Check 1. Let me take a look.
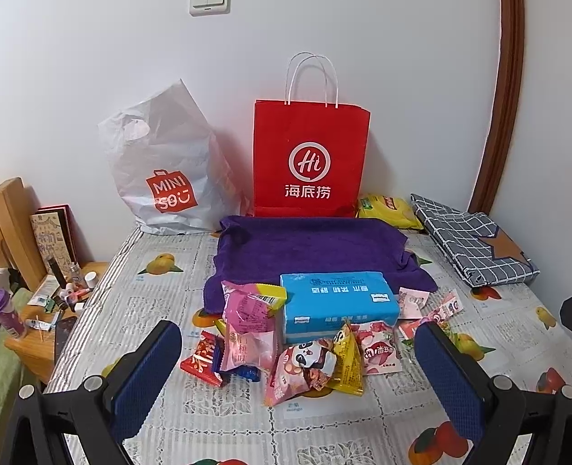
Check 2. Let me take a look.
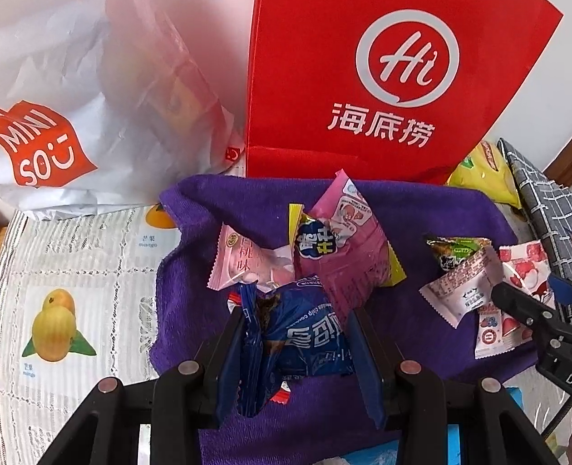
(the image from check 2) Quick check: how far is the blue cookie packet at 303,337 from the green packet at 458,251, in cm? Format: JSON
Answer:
{"estimate_cm": 18.0}
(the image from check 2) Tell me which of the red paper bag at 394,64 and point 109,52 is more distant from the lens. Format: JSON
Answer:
{"estimate": "red paper bag at 394,64"}
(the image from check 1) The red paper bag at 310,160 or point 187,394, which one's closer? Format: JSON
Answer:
{"estimate": "point 187,394"}
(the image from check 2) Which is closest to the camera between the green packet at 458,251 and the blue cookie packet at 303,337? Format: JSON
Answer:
{"estimate": "blue cookie packet"}
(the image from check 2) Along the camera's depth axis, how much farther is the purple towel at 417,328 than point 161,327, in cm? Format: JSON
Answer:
{"estimate_cm": 5.3}
